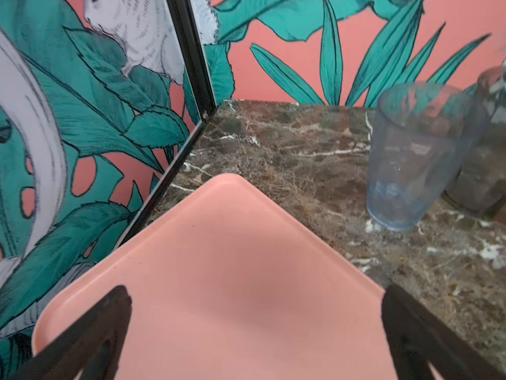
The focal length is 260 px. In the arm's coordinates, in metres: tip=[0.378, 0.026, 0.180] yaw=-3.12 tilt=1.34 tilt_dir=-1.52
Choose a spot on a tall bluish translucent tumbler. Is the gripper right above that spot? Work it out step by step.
Tall bluish translucent tumbler: pixel (409, 134)
Where the gripper would land: below the picture
Error right in the picture ~ 0.125 m
Error up in the picture ~ 0.124 m
Picture right, in the arm's axes = (cos(yaw), sin(yaw)) = (cos(-3.12), sin(-3.12)) = (-1.000, -0.022)
Picture up, in the arm's axes = (-sin(yaw), cos(yaw)) = (0.022, -1.000)
Move = error right * picture right + error up * picture up = 0.125 * (-1.000, -0.022) + 0.124 * (0.022, -1.000) = (-0.122, -0.127) m
Target = tip + move = (0.378, 0.026) + (-0.122, -0.127) = (0.256, -0.101) m
Distance to move = sqrt((-0.122)**2 + (-0.127)**2) = 0.176 m
Lined up (within 0.02 m)? 0.176 >= 0.02, so no
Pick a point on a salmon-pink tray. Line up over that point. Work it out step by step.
Salmon-pink tray: pixel (254, 309)
Where the gripper would land: below the picture
Error right in the picture ~ -0.017 m
Error up in the picture ~ 0.063 m
Picture right, in the arm's axes = (cos(yaw), sin(yaw)) = (cos(-3.12), sin(-3.12)) = (-1.000, -0.022)
Picture up, in the arm's axes = (-sin(yaw), cos(yaw)) = (0.022, -1.000)
Move = error right * picture right + error up * picture up = -0.017 * (-1.000, -0.022) + 0.063 * (0.022, -1.000) = (0.018, -0.063) m
Target = tip + move = (0.378, 0.026) + (0.018, -0.063) = (0.396, -0.037) m
Distance to move = sqrt(0.018**2 + (-0.063)**2) = 0.066 m
Already lined up (within 0.02 m)? 0.066 >= 0.02, so no
